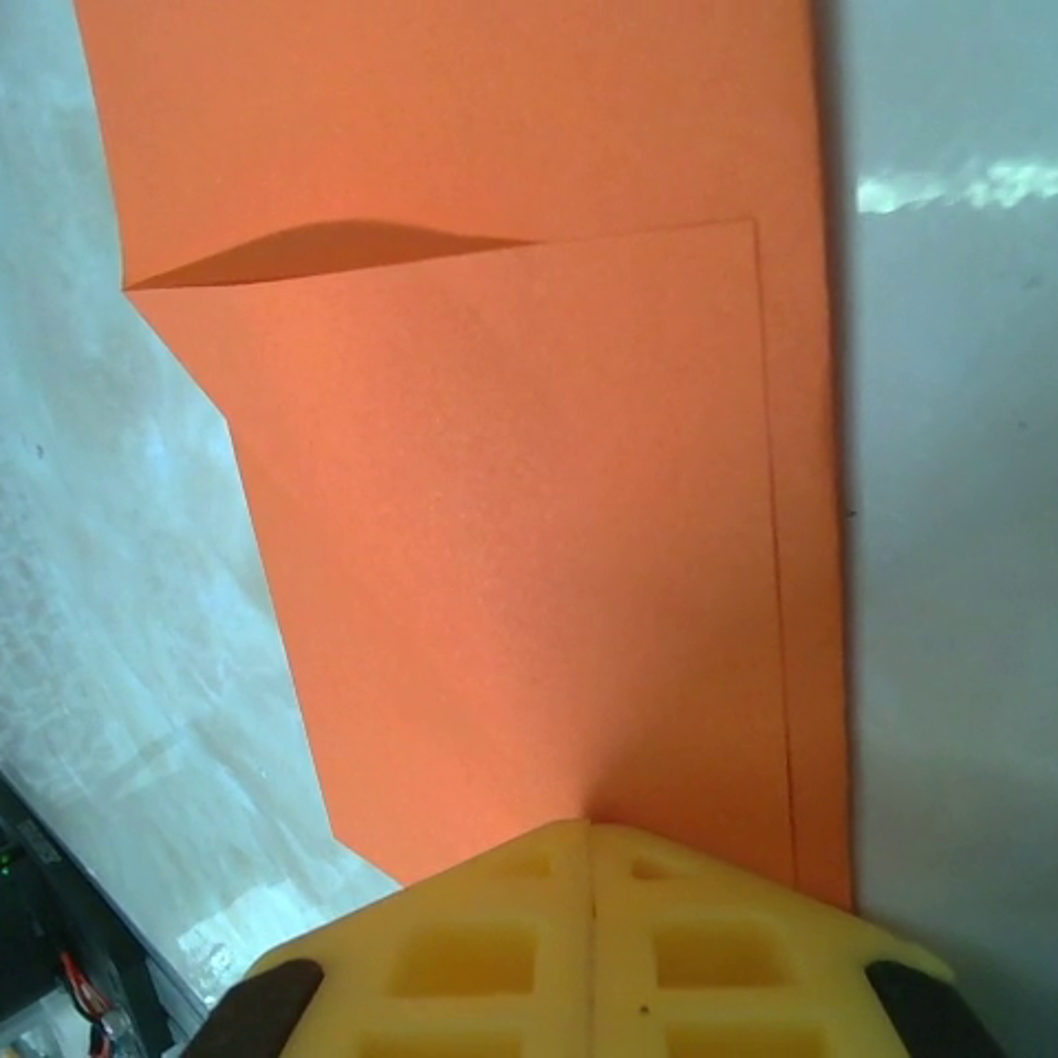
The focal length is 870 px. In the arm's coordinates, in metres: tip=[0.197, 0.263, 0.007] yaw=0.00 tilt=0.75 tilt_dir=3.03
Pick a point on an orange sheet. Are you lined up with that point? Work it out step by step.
Orange sheet: at (479, 263)
Spot straight below the gripper: (604, 863)
Offset right in the picture ≈ -0.009 m
Offset up in the picture ≈ 0.062 m
Picture right, in the arm's axes = (cos(yaw), sin(yaw)) = (cos(0.00), sin(0.00)) = (1.000, 0.000)
Picture up, in the arm's axes = (-sin(yaw), cos(yaw)) = (0.000, 1.000)
Move = offset right · picture right + offset up · picture up = -0.009 · (1.000, 0.000) + 0.062 · (0.000, 1.000) = (-0.009, 0.062) m
Target = tip + move = (0.197, 0.263) + (-0.009, 0.062) = (0.188, 0.325) m
Length of the move = √((-0.009)² + 0.062²) = 0.063 m
Lined up (within 0.02 m)? 0.063 ≥ 0.02, so no
